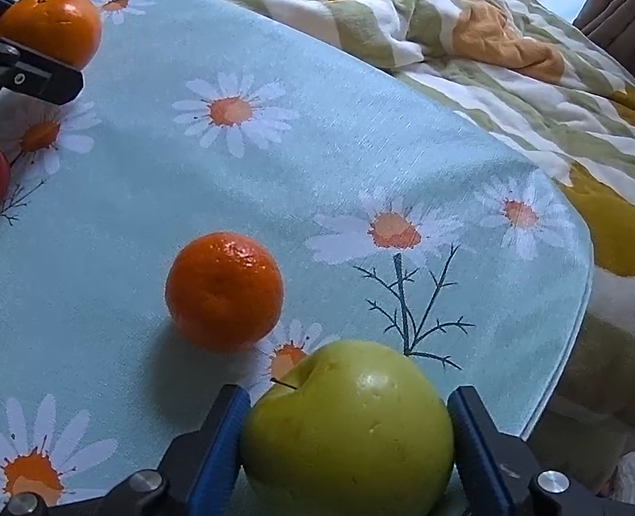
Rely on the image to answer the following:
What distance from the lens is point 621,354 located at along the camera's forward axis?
29.7cm

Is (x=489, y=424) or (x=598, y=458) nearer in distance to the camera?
(x=489, y=424)

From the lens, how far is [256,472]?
0.094 metres

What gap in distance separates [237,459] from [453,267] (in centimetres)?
12.1

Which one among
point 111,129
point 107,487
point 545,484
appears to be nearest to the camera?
point 545,484

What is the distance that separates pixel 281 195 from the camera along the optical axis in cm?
18.2

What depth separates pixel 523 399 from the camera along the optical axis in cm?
12.3

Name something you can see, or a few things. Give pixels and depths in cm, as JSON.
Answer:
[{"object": "green apple", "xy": [348, 441], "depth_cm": 8.6}, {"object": "small mandarin", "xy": [223, 291], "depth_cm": 12.3}]

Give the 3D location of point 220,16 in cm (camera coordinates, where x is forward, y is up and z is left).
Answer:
(24.8, 15.7, 6.4)

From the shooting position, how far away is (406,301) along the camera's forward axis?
16.7 centimetres

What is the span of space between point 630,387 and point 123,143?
1.346 ft

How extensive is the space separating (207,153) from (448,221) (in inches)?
4.44

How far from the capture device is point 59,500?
106mm

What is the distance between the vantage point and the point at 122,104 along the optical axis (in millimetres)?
194

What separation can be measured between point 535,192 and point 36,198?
247mm

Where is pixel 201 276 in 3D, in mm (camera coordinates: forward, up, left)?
(125, -5, 34)

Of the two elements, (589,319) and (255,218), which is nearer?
(255,218)

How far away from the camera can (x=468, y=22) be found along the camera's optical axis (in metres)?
0.614
